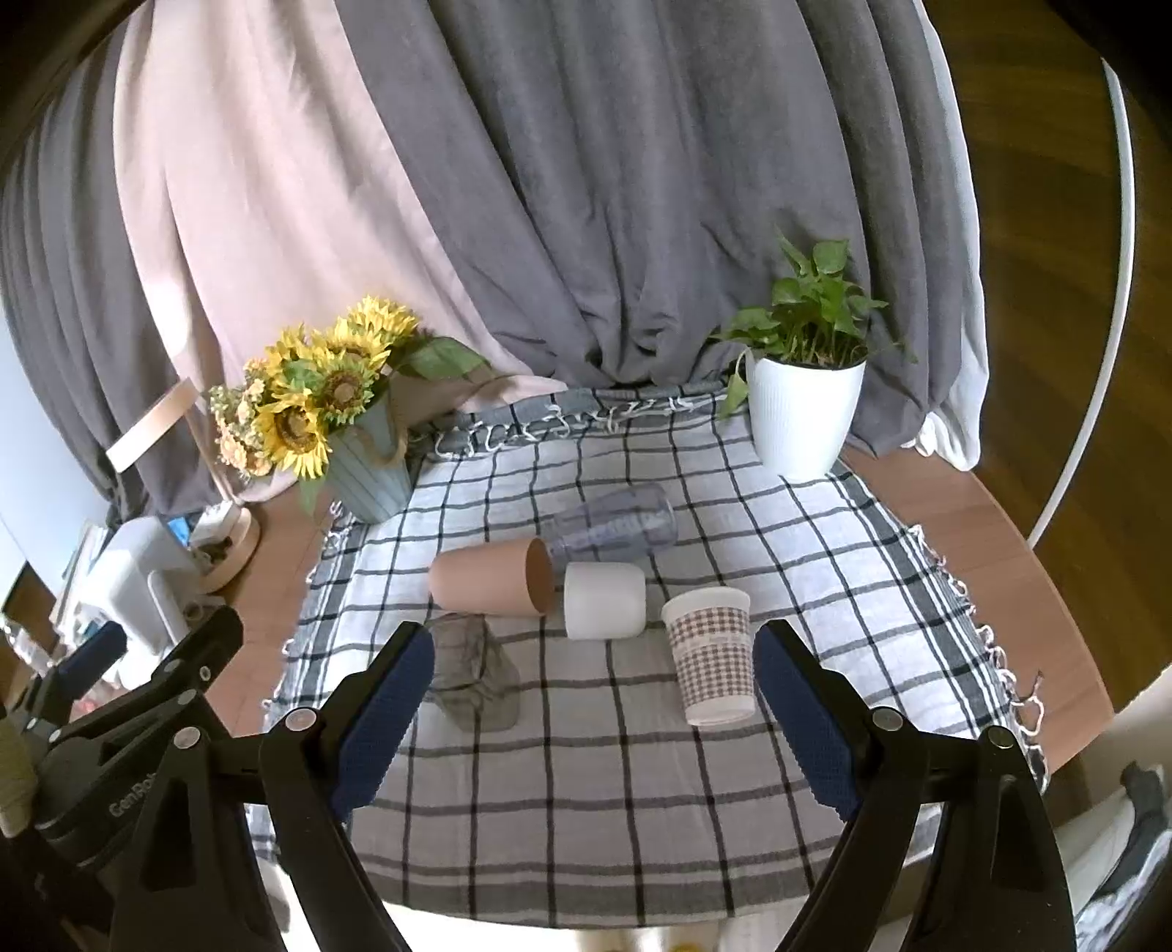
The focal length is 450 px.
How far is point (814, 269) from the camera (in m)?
0.399
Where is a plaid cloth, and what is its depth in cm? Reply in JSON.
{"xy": [587, 791], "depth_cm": 28.7}
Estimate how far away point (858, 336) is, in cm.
39.5
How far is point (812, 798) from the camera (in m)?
0.248
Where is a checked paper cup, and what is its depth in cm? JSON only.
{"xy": [715, 656], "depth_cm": 29.9}
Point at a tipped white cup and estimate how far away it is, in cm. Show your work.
Pixel: (605, 599)
Edge pixels: (562, 601), (646, 601)
Apparent span = 646 - 562 = 84 px
Real span ~ 6.7 cm
Depth = focal length * real span / apparent span = 450 * 6.7 / 84 = 35.9 cm
